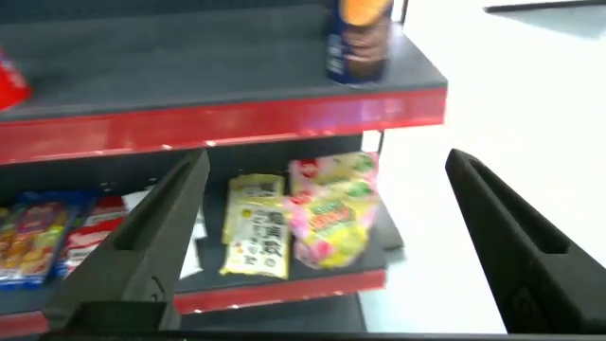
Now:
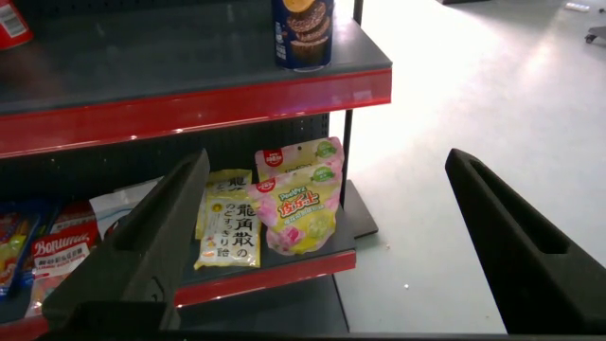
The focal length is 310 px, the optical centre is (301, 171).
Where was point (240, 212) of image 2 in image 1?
[270, 220]
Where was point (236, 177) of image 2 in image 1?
[266, 183]
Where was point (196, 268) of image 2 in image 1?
[222, 274]
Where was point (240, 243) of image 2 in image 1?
[268, 252]
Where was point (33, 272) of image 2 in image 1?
[67, 263]
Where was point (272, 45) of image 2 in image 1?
[321, 57]
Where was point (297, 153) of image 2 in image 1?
[334, 166]
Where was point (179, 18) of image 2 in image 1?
[226, 23]
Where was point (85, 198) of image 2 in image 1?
[119, 194]
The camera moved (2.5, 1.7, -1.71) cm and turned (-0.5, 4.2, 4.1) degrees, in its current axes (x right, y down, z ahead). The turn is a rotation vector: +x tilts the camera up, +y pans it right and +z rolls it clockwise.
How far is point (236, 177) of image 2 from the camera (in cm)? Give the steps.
In image 1: (266, 183)
Lens distortion: small
Corrected for the turn = (266, 183) rotated by (0.5, -4.2, -4.1) degrees = (244, 184)
Parallax in x = 244 − 236 = 8 px, too small to triangulate
Depth by eye ≈ 82.2 cm
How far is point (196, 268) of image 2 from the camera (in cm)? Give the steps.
In image 1: (222, 274)
Lens distortion: small
Corrected for the turn = (222, 274) rotated by (0.5, -4.2, -4.1) degrees = (205, 279)
Parallax in y = 279 − 268 = 11 px
Pixels from centre = 279 − 171 = 108 px
Depth = (focal length × move down − pixels from centre × move ahead) ÷ parallax = (310 × 1.7 − 108 × (-1.71)) ÷ 11 = (527 − (-184.68)) ÷ 11 = 711.68 ÷ 11 = 64.7 cm
